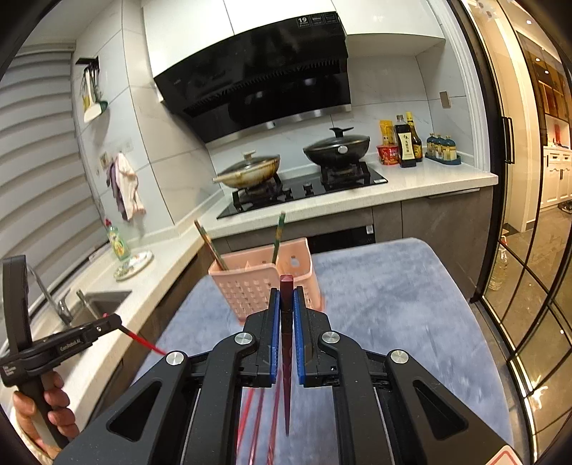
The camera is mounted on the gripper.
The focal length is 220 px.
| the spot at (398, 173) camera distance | 35.4 inches |
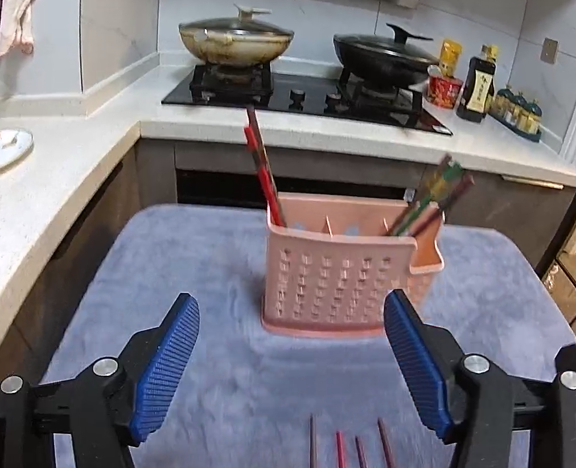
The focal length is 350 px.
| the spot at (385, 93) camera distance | 37.5 inches |
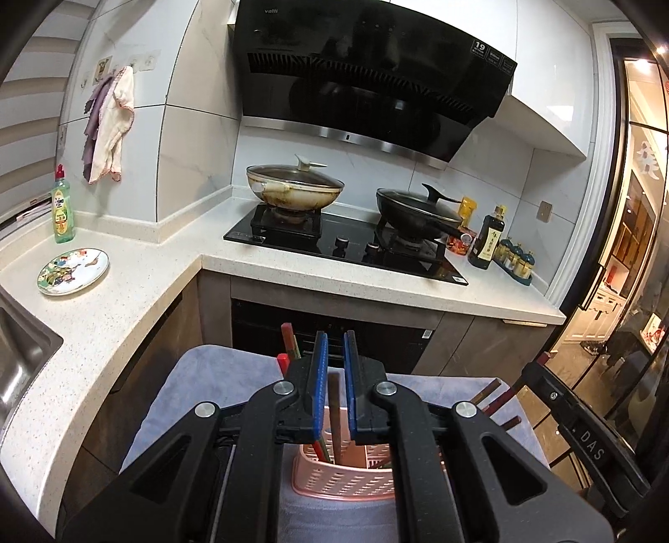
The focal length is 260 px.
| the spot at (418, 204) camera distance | 30.0 inches |
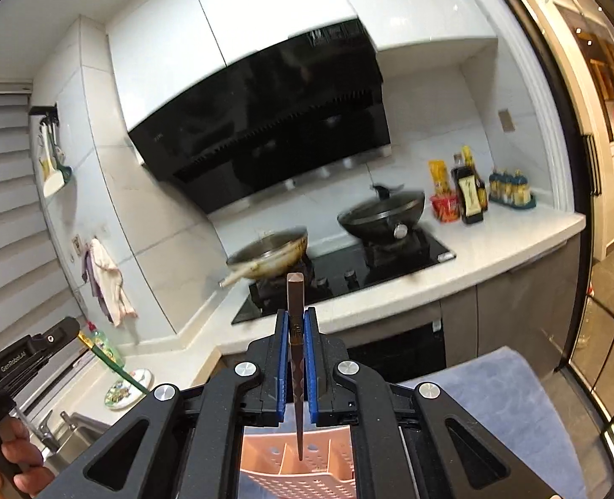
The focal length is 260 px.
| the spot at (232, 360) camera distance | 29.9 inches |
